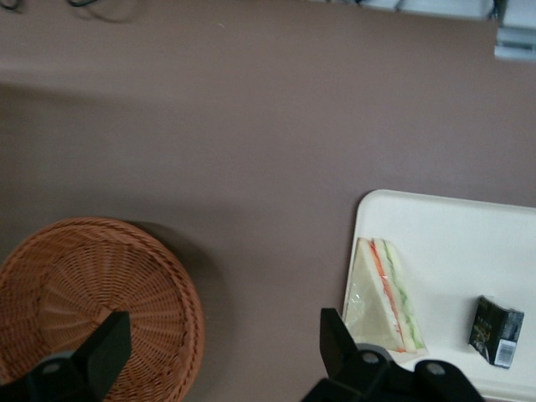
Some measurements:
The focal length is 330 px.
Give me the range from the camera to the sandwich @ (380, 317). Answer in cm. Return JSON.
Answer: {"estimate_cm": 39.1}
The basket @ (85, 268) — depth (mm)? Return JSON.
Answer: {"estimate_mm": 463}
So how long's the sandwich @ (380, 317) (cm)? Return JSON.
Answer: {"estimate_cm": 14.3}
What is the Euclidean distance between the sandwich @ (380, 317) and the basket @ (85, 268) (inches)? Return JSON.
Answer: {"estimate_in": 16.1}
